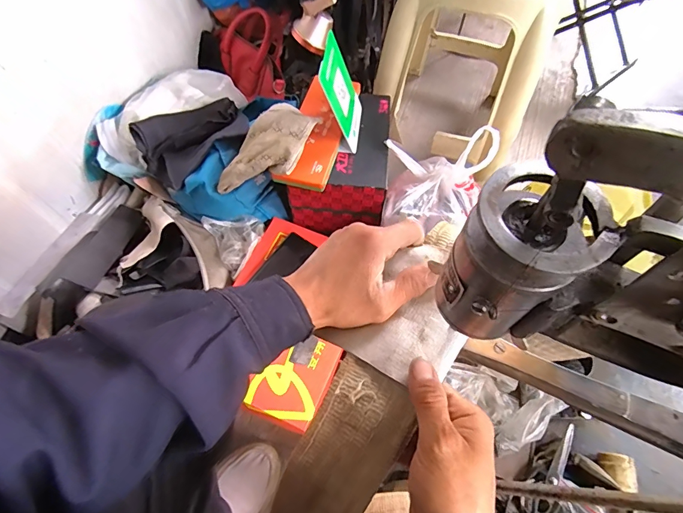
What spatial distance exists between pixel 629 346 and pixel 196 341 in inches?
10.72

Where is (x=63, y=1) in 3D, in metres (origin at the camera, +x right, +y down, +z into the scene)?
(-0.377, -0.346, 0.537)

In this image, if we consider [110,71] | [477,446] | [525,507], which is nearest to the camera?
[477,446]

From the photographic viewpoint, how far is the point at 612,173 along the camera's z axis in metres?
0.119

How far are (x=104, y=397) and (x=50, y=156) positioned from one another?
1.712 ft

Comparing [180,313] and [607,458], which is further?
[607,458]

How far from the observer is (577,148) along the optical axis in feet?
0.386

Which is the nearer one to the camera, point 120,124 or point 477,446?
point 477,446

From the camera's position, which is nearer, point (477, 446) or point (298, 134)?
point (477, 446)

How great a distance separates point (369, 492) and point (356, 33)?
748 mm

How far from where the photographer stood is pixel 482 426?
0.894 feet

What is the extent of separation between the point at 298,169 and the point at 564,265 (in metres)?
0.477

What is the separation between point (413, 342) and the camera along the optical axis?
0.312m

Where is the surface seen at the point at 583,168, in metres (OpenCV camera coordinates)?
(0.075, -0.027, 0.122)

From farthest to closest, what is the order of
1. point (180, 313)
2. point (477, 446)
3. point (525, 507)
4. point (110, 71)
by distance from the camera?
1. point (110, 71)
2. point (525, 507)
3. point (180, 313)
4. point (477, 446)

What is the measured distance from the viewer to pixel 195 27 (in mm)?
785

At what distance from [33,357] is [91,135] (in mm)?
517

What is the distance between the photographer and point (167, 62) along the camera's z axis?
0.764 meters

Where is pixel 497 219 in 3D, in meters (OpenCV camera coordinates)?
(0.068, -0.016, 0.172)

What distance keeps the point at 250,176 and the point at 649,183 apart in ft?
1.795

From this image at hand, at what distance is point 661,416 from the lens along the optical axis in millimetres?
290

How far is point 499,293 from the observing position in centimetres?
20.1

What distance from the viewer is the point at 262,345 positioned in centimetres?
30.6
